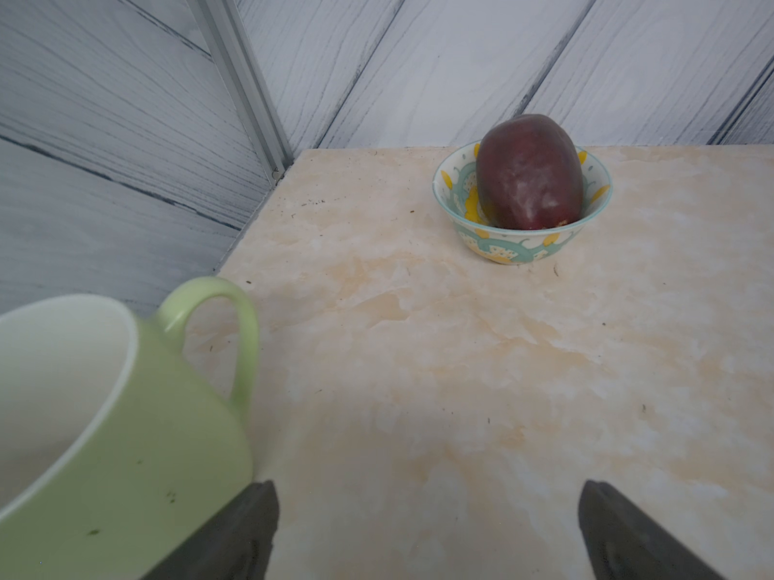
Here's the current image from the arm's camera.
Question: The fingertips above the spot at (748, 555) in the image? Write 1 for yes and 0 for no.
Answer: 1.

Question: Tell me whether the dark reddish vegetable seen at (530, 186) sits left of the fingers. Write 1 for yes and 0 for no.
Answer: 0

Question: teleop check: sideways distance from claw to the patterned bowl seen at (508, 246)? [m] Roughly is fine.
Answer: 0.06 m to the right, roughly.

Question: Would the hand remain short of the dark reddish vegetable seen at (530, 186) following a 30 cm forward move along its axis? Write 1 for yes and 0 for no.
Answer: 0

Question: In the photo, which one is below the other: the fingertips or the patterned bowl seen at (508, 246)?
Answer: In the photo, the fingertips are below the patterned bowl seen at (508, 246).

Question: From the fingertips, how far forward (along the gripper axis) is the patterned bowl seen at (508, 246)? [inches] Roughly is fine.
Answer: Something like 6 in.

